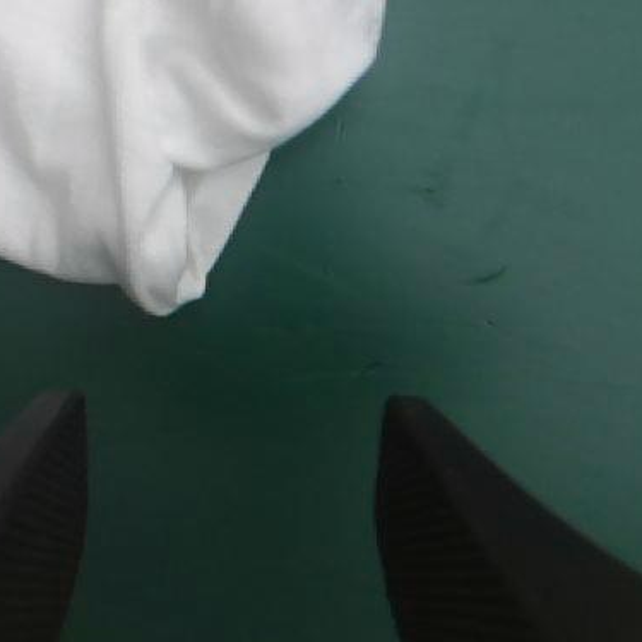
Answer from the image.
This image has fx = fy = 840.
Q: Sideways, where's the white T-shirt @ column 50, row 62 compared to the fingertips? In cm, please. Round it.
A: 4 centimeters to the left.
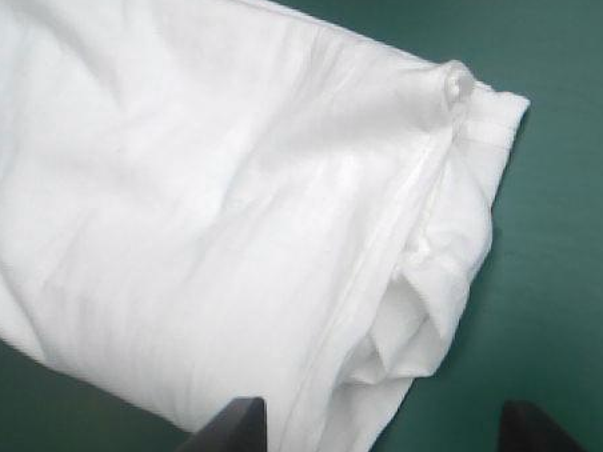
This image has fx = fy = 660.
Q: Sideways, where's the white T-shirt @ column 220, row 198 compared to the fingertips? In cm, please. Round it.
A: 6 centimeters to the left.
